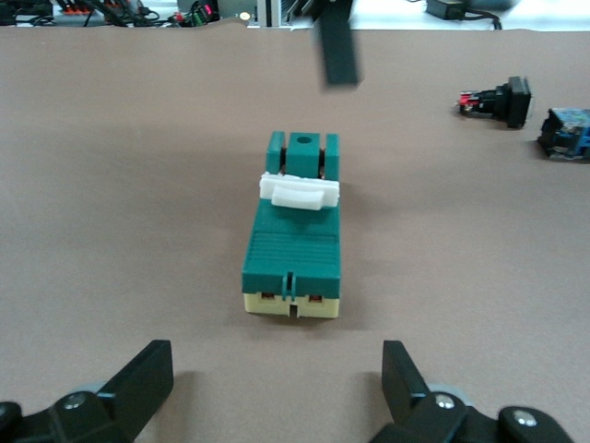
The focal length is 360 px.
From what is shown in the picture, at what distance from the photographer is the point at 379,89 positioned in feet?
1.34

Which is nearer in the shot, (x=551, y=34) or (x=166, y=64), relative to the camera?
(x=166, y=64)

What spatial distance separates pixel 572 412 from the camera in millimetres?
136

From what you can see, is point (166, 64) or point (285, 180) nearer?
point (285, 180)

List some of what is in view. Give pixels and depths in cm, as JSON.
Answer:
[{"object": "load switch", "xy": [295, 245], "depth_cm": 16.5}]

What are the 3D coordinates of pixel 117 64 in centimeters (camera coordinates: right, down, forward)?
(-24.5, -21.9, 48.2)

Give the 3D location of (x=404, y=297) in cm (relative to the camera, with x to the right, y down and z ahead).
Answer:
(5.3, 3.6, 17.8)

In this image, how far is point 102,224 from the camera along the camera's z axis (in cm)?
22.0

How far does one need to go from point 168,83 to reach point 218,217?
0.905ft

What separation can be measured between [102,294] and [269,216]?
0.09 metres

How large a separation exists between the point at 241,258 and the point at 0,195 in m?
0.18

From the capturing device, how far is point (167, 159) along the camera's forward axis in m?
0.28

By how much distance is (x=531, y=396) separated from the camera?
14.0 centimetres

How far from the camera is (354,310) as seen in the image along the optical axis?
0.564 ft

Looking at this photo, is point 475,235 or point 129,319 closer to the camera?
point 129,319

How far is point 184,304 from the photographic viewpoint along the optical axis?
174mm

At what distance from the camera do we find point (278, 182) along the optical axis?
7.28 inches

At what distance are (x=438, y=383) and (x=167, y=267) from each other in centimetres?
14.3
